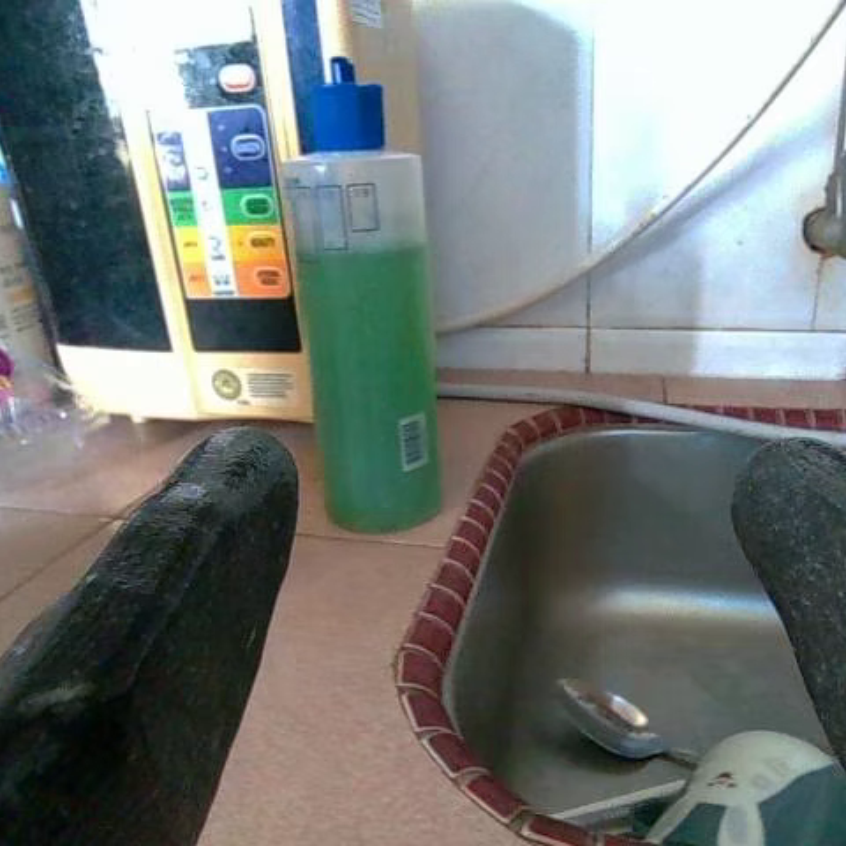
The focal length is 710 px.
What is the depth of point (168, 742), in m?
0.065
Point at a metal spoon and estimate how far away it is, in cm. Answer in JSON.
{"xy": [603, 714], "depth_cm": 40.7}
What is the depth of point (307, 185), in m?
0.291
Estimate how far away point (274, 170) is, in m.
0.363
